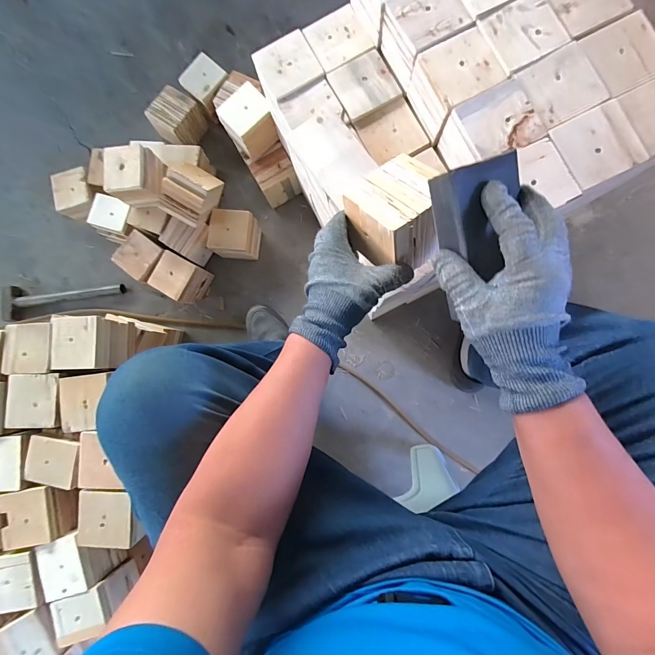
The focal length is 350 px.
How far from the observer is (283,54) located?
577 mm

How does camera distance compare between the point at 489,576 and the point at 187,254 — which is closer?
the point at 489,576

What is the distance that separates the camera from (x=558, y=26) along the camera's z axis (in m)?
0.460

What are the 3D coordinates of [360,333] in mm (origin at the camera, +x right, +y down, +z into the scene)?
(77, 15, 820)

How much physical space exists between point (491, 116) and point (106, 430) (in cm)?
59.0

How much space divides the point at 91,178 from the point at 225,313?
18.94 inches

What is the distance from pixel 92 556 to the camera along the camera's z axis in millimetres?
591

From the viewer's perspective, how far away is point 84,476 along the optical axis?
0.586 metres

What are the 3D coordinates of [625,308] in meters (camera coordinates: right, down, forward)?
(0.695, -0.044, 0.806)

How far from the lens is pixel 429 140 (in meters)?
0.545

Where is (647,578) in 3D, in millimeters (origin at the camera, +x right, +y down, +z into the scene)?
(224, 175, 241)

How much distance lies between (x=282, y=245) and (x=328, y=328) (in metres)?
0.558

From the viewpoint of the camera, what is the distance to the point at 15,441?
24.02 inches

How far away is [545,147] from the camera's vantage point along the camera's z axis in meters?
0.448

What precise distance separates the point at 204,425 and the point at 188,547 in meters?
0.115

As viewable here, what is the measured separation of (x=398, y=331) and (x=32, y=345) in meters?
0.732

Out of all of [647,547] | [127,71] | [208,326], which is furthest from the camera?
[127,71]

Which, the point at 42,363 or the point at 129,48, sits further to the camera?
the point at 129,48

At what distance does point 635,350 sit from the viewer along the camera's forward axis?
0.362m

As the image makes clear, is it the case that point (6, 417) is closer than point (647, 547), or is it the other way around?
point (647, 547)

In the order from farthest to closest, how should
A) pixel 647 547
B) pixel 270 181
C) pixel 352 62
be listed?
pixel 270 181 → pixel 352 62 → pixel 647 547

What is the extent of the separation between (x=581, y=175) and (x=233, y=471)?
1.762 ft

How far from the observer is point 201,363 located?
381 mm
